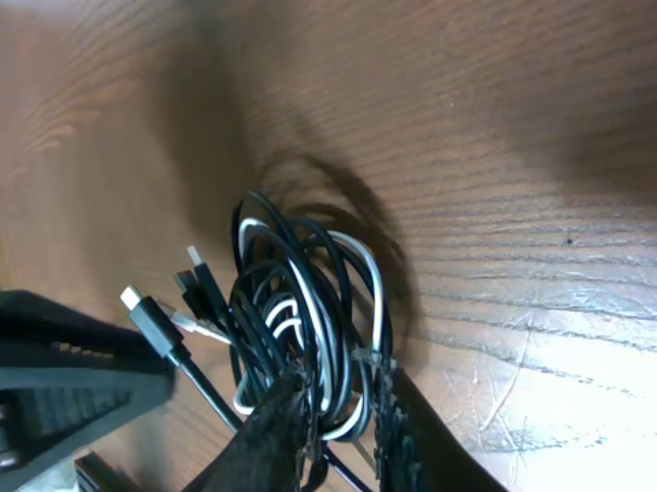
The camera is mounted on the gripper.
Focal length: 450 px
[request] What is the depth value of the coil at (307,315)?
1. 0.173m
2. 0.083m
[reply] 1
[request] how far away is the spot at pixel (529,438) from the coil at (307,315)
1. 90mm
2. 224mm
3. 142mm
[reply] 1
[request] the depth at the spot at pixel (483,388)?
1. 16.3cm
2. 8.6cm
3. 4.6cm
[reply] 1
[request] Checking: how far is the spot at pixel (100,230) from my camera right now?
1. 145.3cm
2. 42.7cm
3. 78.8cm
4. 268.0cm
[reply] 2
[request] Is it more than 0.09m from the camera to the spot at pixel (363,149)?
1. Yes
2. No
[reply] 1
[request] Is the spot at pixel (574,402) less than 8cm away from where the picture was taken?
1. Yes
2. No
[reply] 2
